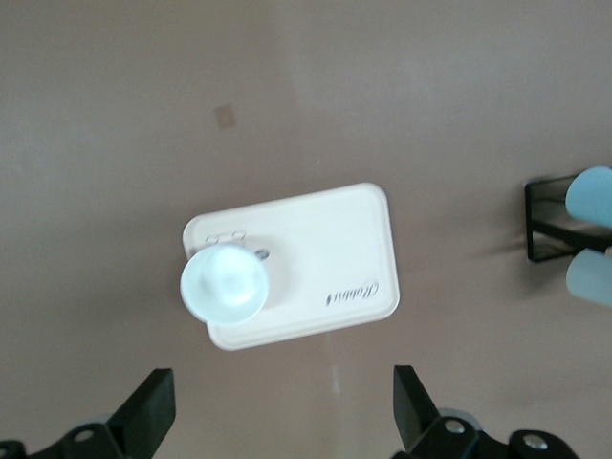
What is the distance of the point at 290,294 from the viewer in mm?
584

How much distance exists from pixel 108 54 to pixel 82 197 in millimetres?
198

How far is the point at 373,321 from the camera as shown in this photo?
60.8 centimetres

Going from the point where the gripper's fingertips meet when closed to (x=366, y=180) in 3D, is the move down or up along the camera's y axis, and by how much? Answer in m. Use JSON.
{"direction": "up", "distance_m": 0.142}

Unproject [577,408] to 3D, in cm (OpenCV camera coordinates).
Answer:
(49.7, 32.5, 68.2)

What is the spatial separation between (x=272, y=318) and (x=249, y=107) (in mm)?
322

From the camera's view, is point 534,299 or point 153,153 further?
point 534,299

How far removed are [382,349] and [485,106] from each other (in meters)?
0.413

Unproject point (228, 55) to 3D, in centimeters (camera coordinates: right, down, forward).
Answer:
(-11.0, -24.1, 49.9)

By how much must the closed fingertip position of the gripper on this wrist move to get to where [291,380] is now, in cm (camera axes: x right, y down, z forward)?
(-2.0, 18.4, 45.7)

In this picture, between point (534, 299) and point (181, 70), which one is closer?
point (181, 70)

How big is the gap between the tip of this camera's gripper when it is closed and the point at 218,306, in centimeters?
40.7

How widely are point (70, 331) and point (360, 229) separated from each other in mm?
477

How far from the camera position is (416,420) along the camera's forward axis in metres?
0.116

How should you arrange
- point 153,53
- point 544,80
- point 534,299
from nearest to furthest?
point 153,53
point 544,80
point 534,299

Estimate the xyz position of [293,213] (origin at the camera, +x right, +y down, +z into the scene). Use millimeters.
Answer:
(-24, -30, 556)

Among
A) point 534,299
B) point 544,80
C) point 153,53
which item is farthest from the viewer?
point 534,299

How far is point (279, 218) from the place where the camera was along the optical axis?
555 millimetres

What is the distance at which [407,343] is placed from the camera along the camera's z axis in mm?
623

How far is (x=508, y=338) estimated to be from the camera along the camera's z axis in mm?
636

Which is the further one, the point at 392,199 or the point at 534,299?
the point at 534,299

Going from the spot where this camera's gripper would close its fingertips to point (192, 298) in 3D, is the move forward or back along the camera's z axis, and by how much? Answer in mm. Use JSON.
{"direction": "forward", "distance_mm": 360}

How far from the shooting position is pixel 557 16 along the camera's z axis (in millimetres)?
522

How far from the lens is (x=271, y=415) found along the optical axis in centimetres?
63.4

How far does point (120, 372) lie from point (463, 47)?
28.30 inches

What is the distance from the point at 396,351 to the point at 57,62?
25.77 inches

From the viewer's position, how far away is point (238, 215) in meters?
0.550
